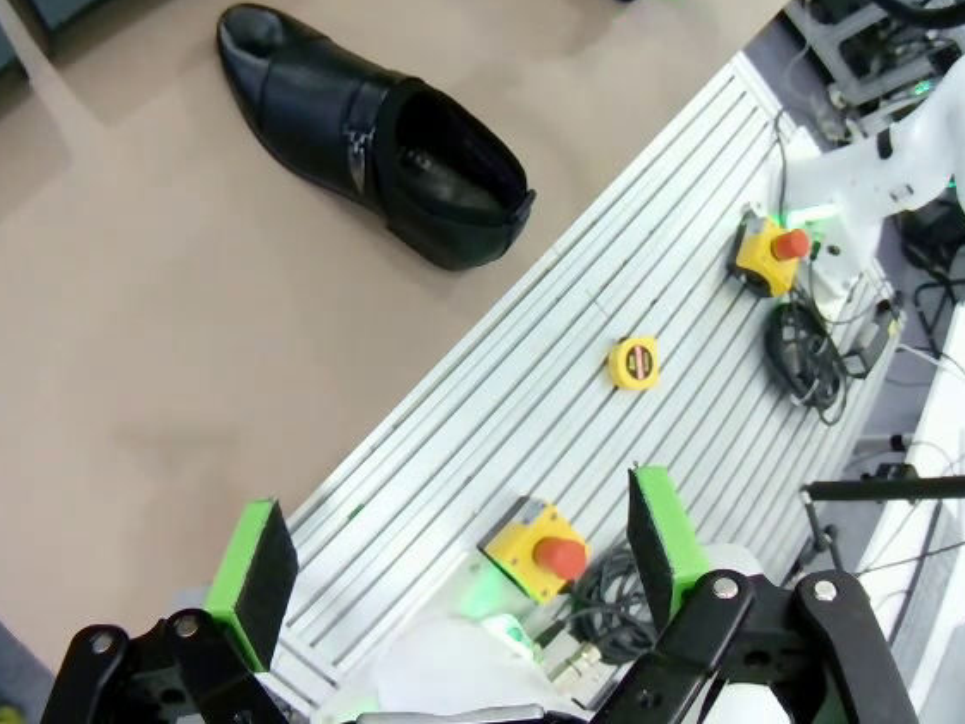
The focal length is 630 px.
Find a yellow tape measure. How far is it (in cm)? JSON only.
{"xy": [635, 363], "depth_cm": 67.0}
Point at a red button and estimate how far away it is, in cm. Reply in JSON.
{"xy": [539, 549], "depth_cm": 54.5}
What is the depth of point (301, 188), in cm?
44.1
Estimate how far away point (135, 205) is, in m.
0.394
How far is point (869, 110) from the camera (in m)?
2.216
